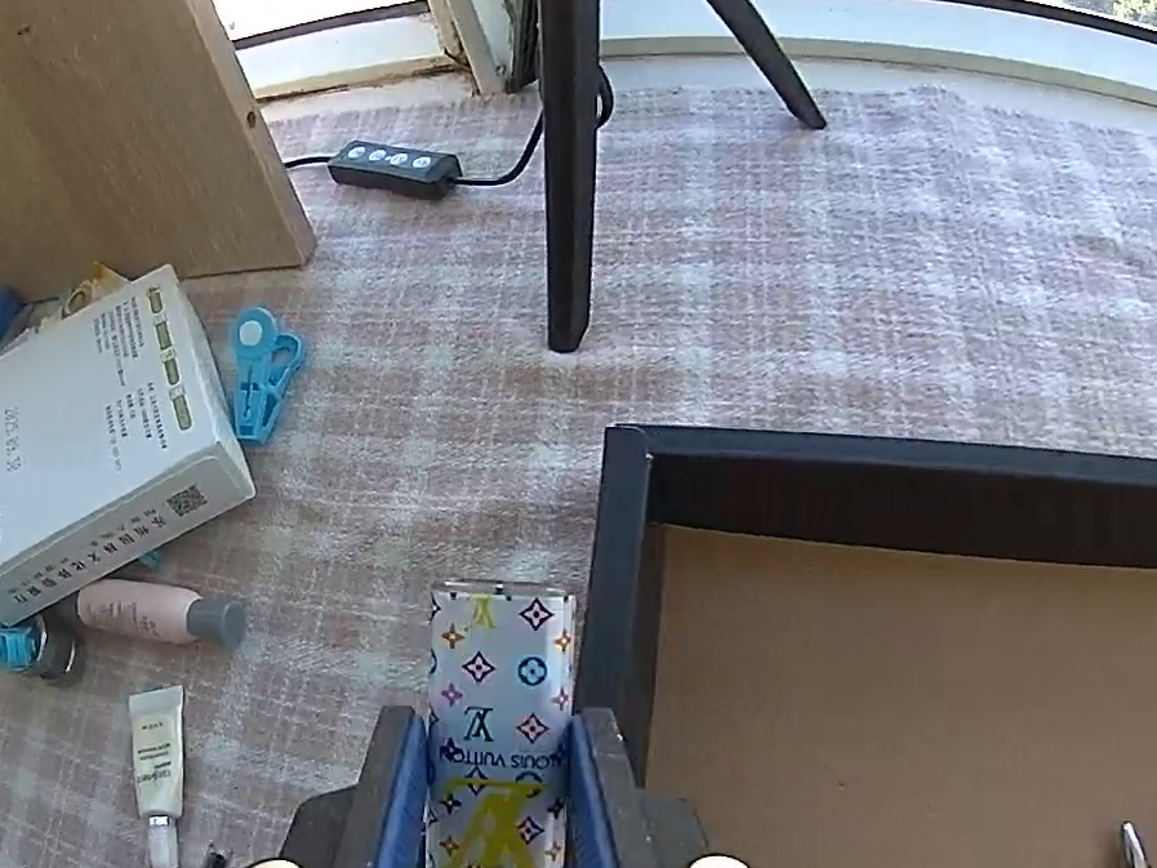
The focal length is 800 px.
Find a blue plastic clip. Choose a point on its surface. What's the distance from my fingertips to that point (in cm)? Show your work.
Where the fingertips would meet: pixel (502, 742), depth ≈ 12.9 cm
Blue plastic clip: pixel (267, 352), depth ≈ 29.2 cm
Ahead = object depth - fingertip depth = 29.2 - 12.9 = 16.3 cm
Right of the fingertips ≈ -8.9 cm
Down from the fingertips ≈ -10.2 cm
Distance = sqrt(ahead^2 + right^2 + down^2) = sqrt(16.3^2 + (-8.9)^2 + (-10.2)^2) = 21.2 cm
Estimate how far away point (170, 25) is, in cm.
23.7
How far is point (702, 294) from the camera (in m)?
0.28
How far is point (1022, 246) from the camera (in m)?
0.25
